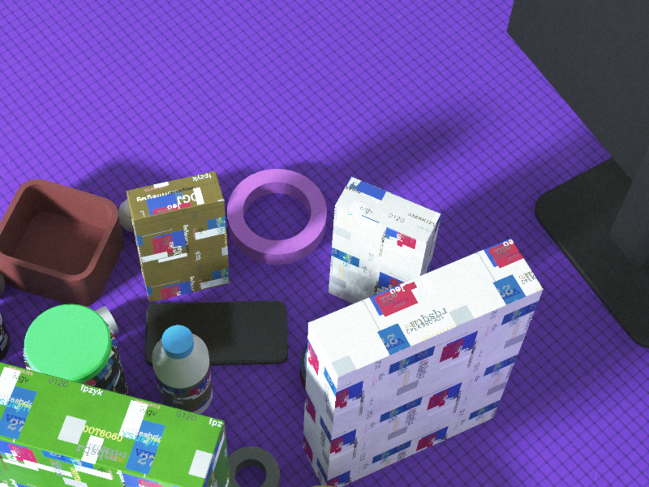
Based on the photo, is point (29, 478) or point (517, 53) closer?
point (29, 478)

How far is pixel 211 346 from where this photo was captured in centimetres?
136.3

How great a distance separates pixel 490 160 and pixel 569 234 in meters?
0.132

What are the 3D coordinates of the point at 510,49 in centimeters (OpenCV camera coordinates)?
(22.9, -23.9, 158.3)

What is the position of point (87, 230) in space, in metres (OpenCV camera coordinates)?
(-0.265, -0.015, 1.434)

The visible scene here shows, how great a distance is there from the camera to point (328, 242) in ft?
4.723

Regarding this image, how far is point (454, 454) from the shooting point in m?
1.321

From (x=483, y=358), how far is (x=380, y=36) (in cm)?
55.7

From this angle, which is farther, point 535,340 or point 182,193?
point 535,340

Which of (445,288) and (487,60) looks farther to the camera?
(487,60)

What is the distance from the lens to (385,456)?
50.46 inches

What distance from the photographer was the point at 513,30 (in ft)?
4.855

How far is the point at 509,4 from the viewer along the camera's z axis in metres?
1.618

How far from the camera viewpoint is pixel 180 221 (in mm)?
1268

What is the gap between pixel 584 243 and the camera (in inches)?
56.62

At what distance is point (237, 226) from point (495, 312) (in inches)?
16.54

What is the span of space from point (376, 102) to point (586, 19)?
0.976 feet
